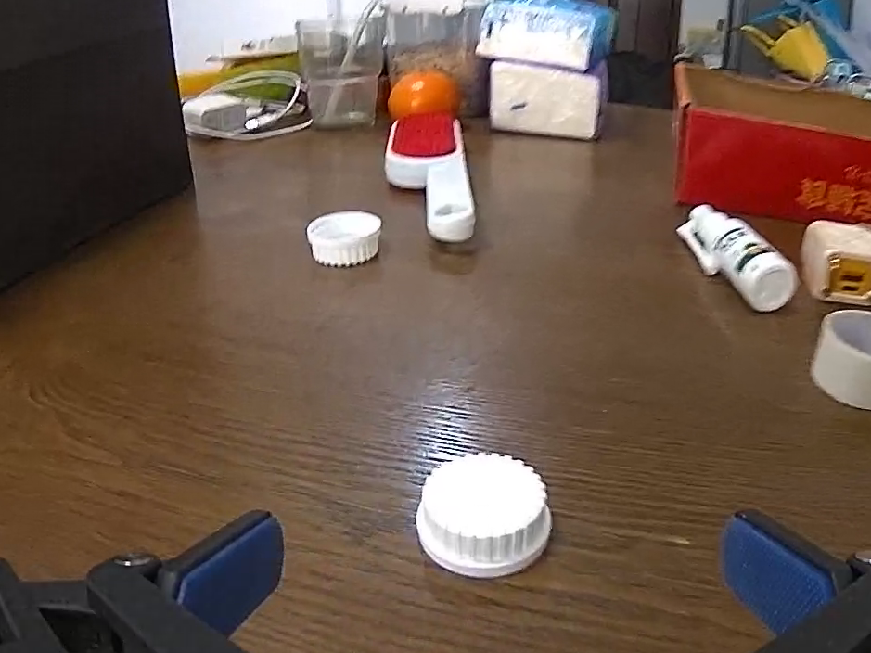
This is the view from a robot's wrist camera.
i wonder if the white ribbed cap is wider than 9 centimeters
Yes or no?
No
The brown wooden table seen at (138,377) and the white ribbed cap: which one is nearer to the camera?
The white ribbed cap
